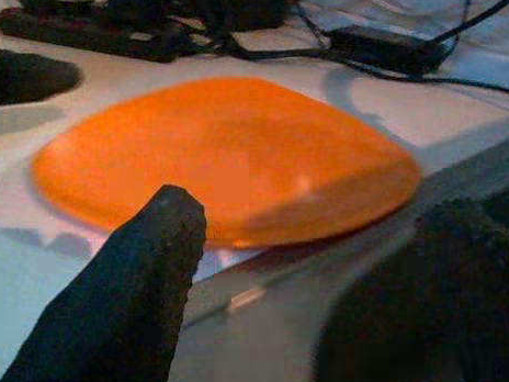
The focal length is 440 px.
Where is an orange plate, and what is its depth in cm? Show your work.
Position in the image: (324, 191)
Edges: (33, 162), (414, 162)
Span in the image = 414 - 33 = 381 px
Real span ≈ 22.7 cm
Distance from the camera = focal length * real span / span in the image = 440 * 22.7 / 381 = 26.2 cm
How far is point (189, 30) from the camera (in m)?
0.51
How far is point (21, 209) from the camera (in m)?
0.24
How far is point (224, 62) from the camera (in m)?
0.49
